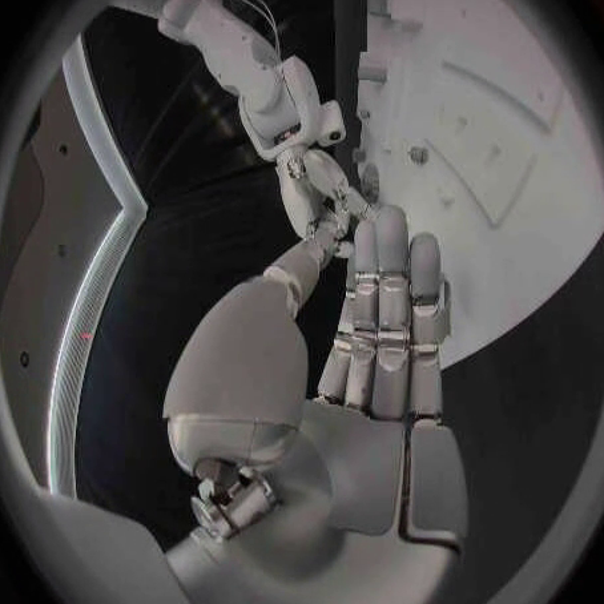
> Of pixel [240, 214] and pixel [425, 117], which is a longer way from the camera?
[A] pixel [425, 117]
[B] pixel [240, 214]
B
> Which has the lower depth value, pixel [442, 139] or pixel [434, 160]?
[A] pixel [442, 139]
[B] pixel [434, 160]
A
> Between pixel [406, 182] and pixel [377, 166], which is at greater depth?
[A] pixel [377, 166]
[B] pixel [406, 182]
A
> Give me the depth of pixel [410, 205].
[A] 38.9 cm
[B] 20.1 cm
B
